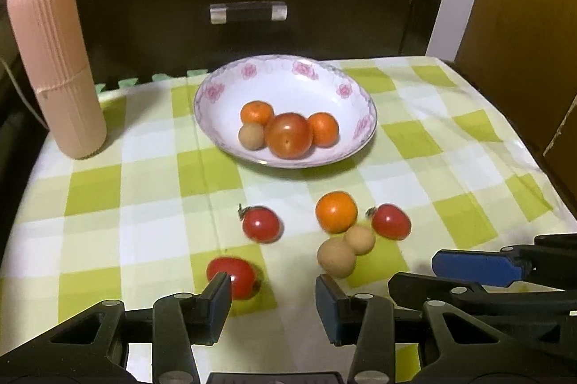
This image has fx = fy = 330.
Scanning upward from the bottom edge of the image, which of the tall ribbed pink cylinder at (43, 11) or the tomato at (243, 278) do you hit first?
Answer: The tomato
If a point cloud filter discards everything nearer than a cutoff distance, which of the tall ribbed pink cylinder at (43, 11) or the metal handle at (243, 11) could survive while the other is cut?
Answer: The metal handle
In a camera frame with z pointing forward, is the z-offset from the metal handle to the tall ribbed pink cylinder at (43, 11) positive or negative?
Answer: Negative
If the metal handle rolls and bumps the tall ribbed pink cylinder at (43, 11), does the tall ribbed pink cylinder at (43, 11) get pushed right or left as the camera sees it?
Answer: Left
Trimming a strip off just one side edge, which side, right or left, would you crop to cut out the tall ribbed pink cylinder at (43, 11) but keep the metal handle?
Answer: Left
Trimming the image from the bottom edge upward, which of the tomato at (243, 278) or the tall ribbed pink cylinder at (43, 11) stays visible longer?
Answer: The tall ribbed pink cylinder
